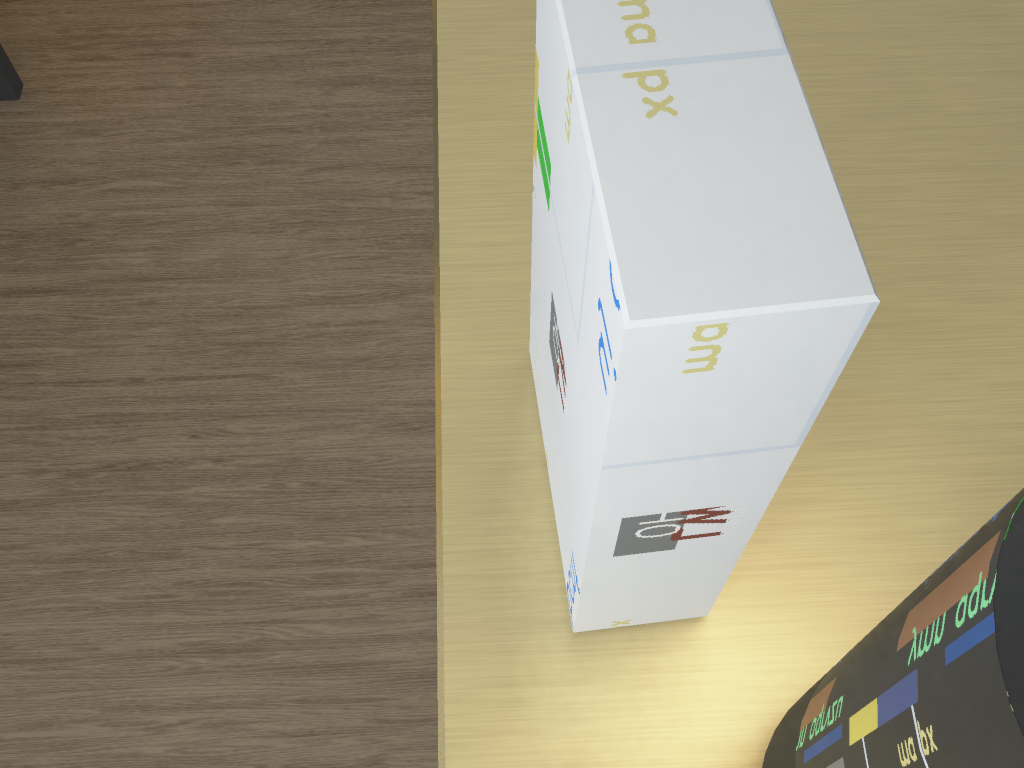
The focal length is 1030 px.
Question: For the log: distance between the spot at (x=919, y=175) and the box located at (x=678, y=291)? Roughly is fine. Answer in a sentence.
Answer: The distance of the spot at (x=919, y=175) from the box located at (x=678, y=291) is about 10 inches.

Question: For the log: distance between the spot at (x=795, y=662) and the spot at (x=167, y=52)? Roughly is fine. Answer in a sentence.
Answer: The distance of the spot at (x=795, y=662) from the spot at (x=167, y=52) is about 61 inches.

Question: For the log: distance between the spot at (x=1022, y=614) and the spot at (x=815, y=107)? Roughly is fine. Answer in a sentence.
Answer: The distance of the spot at (x=1022, y=614) from the spot at (x=815, y=107) is about 11 inches.

